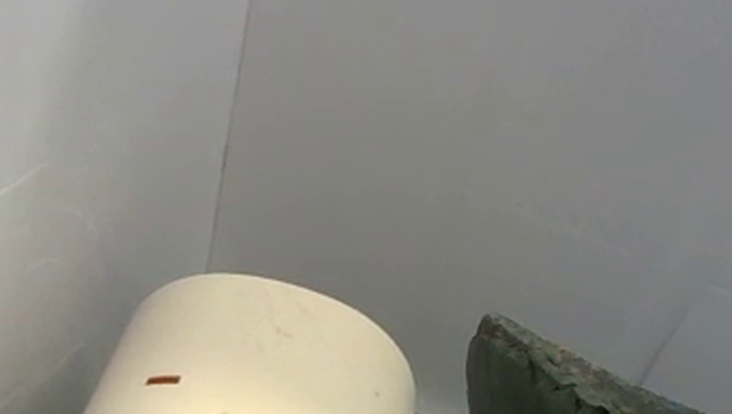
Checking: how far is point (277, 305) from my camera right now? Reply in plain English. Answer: From the viewpoint of this photo, point (277, 305) is 0.615 m away.
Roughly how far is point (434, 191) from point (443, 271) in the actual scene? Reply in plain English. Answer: The actual distance between point (434, 191) and point (443, 271) is close to 0.079 m.
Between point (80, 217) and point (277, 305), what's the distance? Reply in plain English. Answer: The distance separating point (80, 217) and point (277, 305) is roughly 0.157 m.
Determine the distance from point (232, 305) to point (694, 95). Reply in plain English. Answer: The actual distance between point (232, 305) and point (694, 95) is close to 0.359 m.
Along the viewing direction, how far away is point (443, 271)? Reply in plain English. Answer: Point (443, 271) has a depth from the camera of 0.846 m.
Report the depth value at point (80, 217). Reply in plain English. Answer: From the viewpoint of this photo, point (80, 217) is 0.641 m away.
